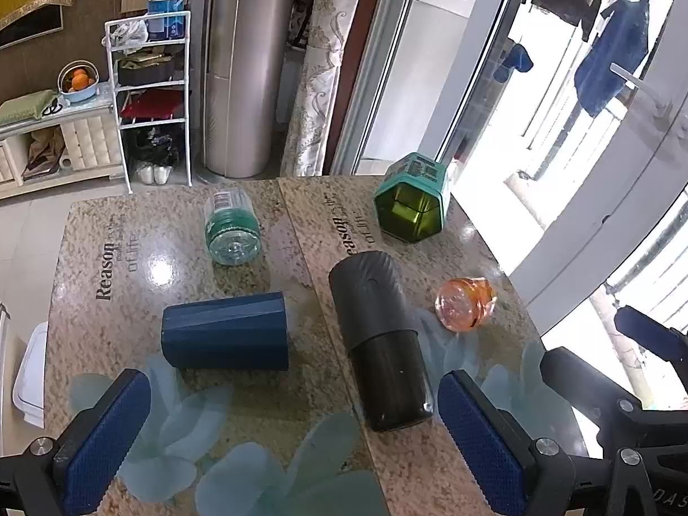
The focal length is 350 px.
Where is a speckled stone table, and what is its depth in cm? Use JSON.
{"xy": [363, 491], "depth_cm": 28.2}
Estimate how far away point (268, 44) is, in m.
1.148
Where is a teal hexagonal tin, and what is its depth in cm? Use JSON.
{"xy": [412, 199], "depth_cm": 43.3}
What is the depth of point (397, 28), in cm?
109.6
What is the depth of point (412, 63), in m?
1.269
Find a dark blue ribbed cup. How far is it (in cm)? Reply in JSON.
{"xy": [226, 332], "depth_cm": 29.7}
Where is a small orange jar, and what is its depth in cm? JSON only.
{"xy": [467, 303], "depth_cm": 36.5}
